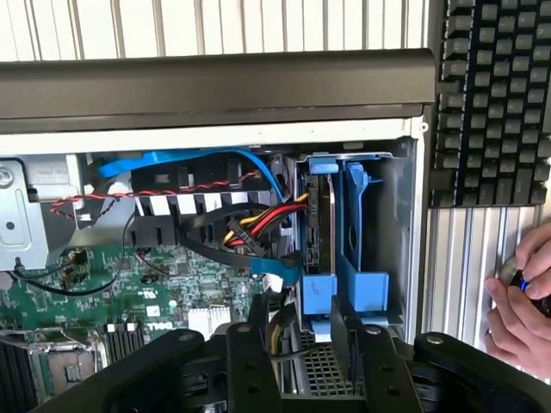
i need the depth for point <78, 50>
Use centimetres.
33.1 cm, roughly.
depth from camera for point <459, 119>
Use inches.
12.6 in, roughly.
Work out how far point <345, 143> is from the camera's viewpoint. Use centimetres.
About 19.2 cm from the camera.
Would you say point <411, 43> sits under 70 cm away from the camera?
Yep
